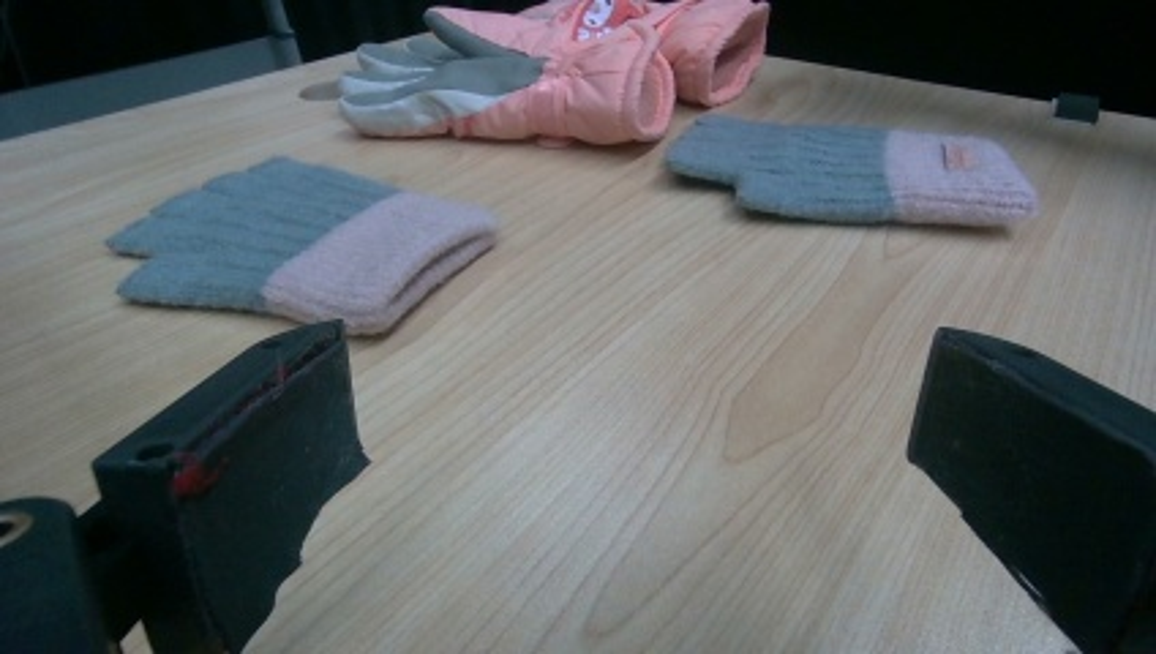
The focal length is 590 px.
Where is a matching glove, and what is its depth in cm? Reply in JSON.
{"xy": [584, 88], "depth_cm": 30.1}
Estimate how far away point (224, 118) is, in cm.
39.0
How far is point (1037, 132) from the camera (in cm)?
33.4
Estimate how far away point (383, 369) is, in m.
0.191
